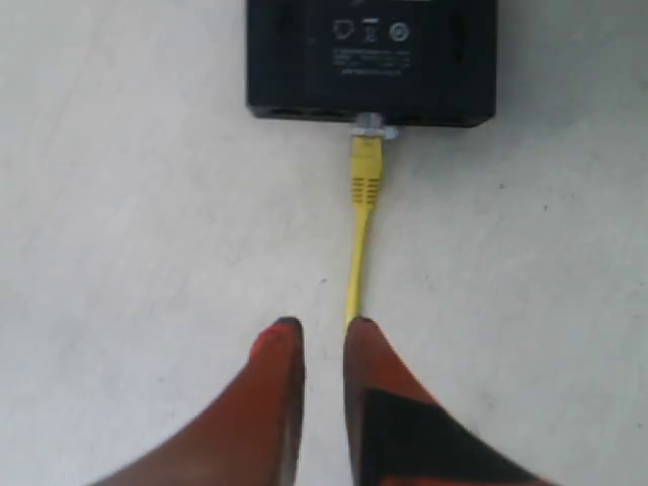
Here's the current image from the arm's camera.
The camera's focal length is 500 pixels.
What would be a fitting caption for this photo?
A robot gripper reaches toward a cable plugged into a black device on a pale surface.
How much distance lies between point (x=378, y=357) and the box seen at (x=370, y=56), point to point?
9.9 centimetres.
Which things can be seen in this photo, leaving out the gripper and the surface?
A black device and a yellow cable
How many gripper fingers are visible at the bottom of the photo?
Two
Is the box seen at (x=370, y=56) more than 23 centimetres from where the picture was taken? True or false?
False.
